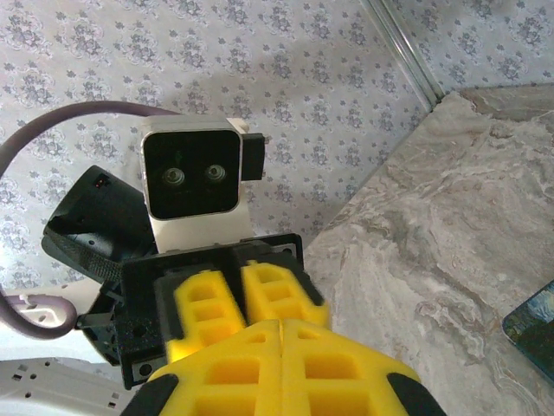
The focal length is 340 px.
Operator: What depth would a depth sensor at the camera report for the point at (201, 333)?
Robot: 0.114m
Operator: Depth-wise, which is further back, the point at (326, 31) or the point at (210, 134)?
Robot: the point at (326, 31)
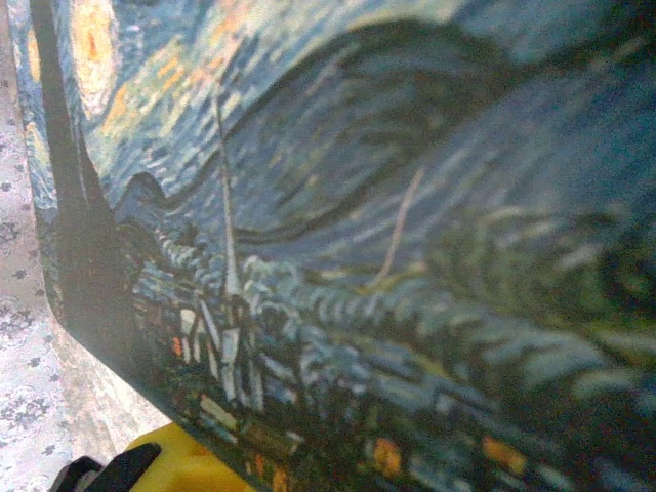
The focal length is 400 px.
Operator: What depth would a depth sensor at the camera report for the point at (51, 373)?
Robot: 0.529m
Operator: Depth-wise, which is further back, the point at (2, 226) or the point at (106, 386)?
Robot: the point at (2, 226)
